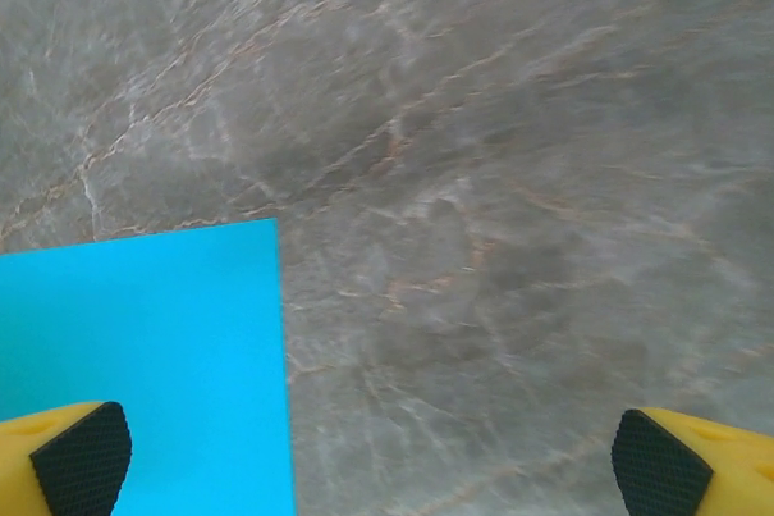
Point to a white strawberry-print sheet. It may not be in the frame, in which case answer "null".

null

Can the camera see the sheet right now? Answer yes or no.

Yes.

